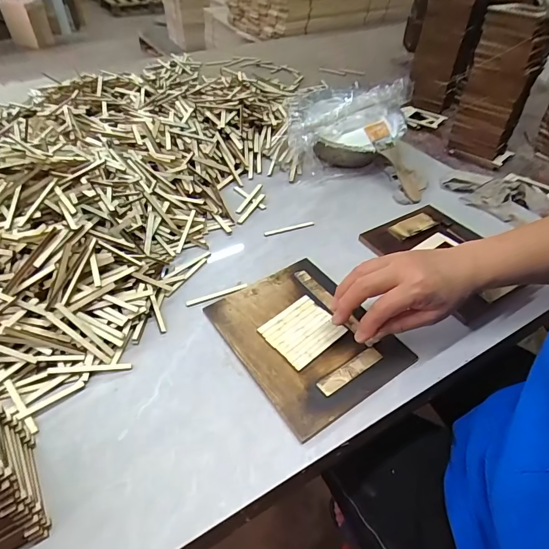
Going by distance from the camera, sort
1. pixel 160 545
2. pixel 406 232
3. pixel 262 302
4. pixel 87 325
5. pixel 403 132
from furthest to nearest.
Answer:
pixel 403 132 > pixel 406 232 > pixel 262 302 > pixel 87 325 > pixel 160 545

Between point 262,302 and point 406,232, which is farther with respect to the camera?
point 406,232

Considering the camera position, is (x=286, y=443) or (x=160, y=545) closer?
(x=160, y=545)

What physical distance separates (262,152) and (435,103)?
0.483m

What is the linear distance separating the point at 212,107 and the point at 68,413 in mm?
585

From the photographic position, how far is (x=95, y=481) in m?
0.338

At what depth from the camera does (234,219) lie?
60.8cm

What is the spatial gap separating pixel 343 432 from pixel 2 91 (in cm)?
114.6

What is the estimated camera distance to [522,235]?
1.387ft

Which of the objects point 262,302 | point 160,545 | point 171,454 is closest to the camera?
point 160,545

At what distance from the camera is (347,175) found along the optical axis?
709 mm

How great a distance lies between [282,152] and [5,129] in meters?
0.513

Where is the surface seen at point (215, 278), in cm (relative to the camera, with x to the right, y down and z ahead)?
(-7.7, 0.5, 51.4)

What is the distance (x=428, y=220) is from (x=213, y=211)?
1.064 ft

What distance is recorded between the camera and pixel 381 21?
1.606 metres

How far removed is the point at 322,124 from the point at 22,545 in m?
0.669

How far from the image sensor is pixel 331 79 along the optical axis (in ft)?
3.722

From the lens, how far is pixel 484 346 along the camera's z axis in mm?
445

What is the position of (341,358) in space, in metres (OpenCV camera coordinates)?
(0.072, 0.091, 0.423)

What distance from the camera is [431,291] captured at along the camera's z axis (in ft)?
1.215

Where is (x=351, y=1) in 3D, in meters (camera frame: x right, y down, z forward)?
(0.291, -1.034, 1.483)

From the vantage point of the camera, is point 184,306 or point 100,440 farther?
point 184,306

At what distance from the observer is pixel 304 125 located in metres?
0.669
